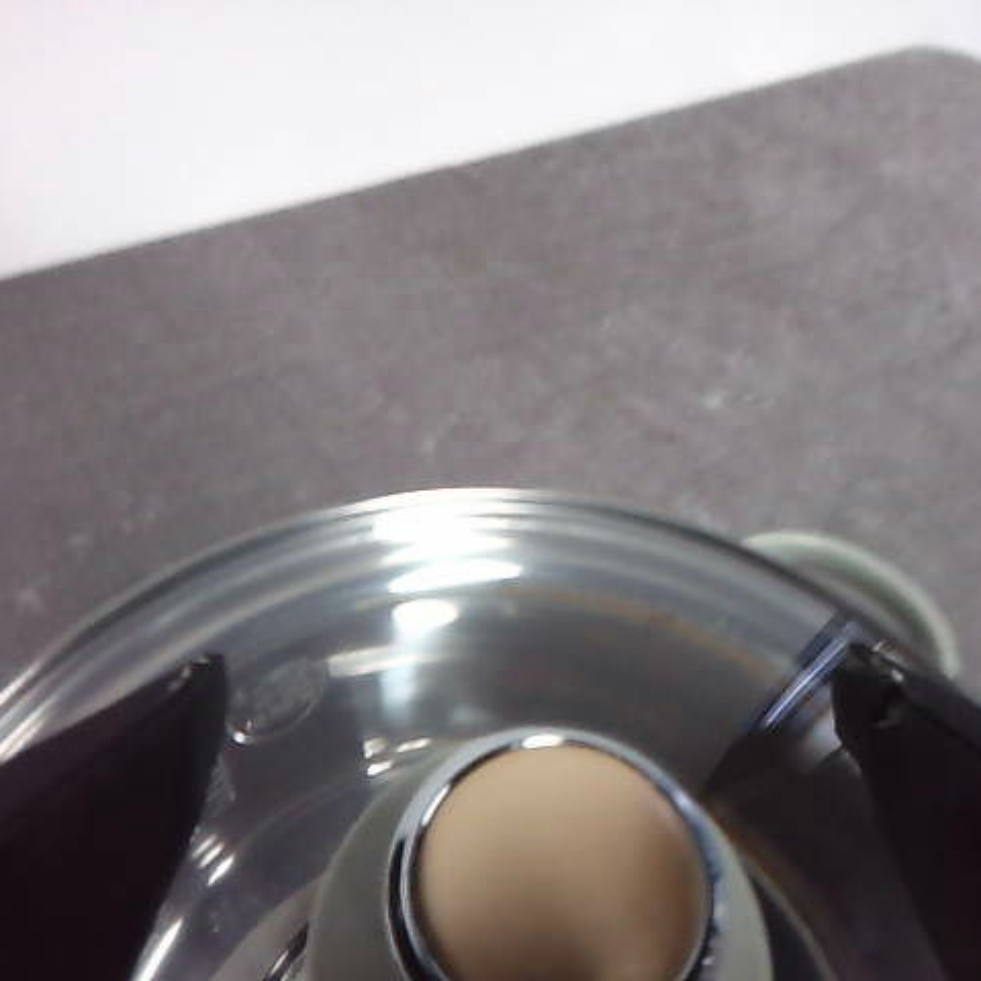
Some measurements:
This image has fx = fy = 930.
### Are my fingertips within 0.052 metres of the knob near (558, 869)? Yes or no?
yes

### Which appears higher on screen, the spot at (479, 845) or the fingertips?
the fingertips

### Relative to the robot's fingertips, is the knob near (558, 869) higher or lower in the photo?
lower

